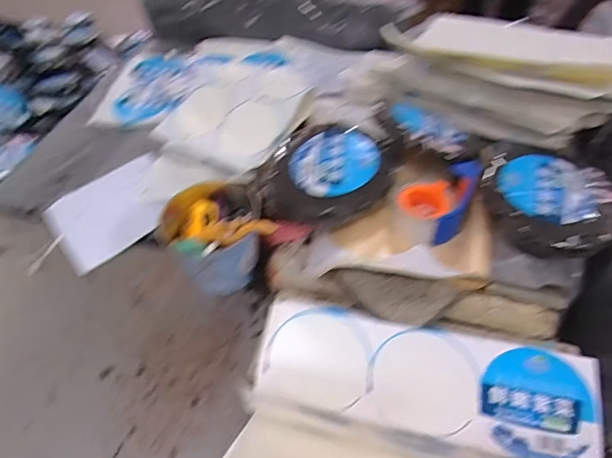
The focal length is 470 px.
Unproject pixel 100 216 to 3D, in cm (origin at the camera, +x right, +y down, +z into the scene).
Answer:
(-39.9, -2.5, 91.7)

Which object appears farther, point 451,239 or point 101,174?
point 101,174

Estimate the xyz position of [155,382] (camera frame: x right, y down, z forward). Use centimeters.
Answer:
(-22.4, 22.9, 70.4)

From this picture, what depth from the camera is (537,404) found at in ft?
1.92

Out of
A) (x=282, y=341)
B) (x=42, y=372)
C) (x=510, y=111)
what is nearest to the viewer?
(x=282, y=341)

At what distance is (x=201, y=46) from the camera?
1.29 m

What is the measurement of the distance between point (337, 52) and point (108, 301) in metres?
0.81

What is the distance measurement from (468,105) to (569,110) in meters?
0.17

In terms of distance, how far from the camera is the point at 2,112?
1431 mm

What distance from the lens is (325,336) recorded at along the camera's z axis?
644 mm

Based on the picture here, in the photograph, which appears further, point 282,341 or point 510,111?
point 510,111

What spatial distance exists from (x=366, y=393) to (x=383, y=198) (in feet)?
0.93

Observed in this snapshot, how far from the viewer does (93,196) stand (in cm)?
95.9

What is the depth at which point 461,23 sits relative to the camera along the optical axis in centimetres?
113.9

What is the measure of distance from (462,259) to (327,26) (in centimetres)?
78.5

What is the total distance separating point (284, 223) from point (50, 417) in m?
0.45

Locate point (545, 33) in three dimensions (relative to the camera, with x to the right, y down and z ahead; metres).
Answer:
(0.505, -0.414, 0.996)

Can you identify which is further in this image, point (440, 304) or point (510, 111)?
point (510, 111)

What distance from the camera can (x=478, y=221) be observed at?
71.5 cm

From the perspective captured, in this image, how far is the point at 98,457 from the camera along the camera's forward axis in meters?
0.64

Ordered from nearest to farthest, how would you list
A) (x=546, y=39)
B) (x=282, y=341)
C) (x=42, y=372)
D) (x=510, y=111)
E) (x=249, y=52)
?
1. (x=282, y=341)
2. (x=42, y=372)
3. (x=510, y=111)
4. (x=546, y=39)
5. (x=249, y=52)

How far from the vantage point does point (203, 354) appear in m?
0.73

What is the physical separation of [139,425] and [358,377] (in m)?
0.32
